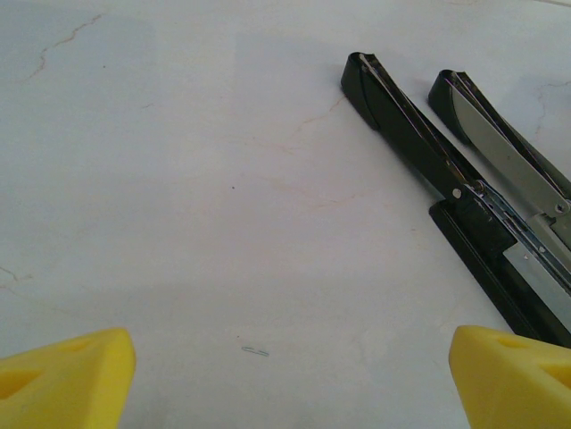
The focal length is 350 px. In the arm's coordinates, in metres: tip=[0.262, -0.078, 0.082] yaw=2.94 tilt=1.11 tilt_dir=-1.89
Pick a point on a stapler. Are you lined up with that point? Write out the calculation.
Stapler: pixel (518, 258)
Where the gripper would land if it went straight down: (254, 395)
Error right in the picture ≈ 0.134 m
Error up in the picture ≈ 0.064 m
Picture right, in the arm's axes = (cos(yaw), sin(yaw)) = (cos(2.94), sin(2.94)) = (-0.980, 0.200)
Picture up, in the arm's axes = (-sin(yaw), cos(yaw)) = (-0.200, -0.980)
Move = error right × picture right + error up × picture up = 0.134 × (-0.980, 0.200) + 0.064 × (-0.200, -0.980) = (-0.144, -0.036) m
New position = tip + move = (0.262, -0.078) + (-0.144, -0.036) = (0.118, -0.114) m
Distance to move = √((-0.144)² + (-0.036)²) = 0.148 m
Lined up (within 0.02 m)? 0.148 ≥ 0.02, so no
